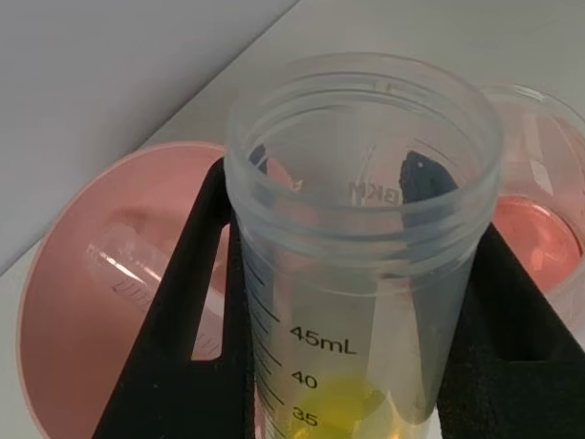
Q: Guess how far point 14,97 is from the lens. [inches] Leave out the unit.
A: 12.4
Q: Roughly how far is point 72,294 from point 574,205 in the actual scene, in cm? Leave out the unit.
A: 24.6
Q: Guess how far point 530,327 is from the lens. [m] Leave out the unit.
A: 0.085
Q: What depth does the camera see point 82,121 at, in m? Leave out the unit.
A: 0.353
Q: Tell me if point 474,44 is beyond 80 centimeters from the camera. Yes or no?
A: no
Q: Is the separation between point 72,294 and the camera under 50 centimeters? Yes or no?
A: yes
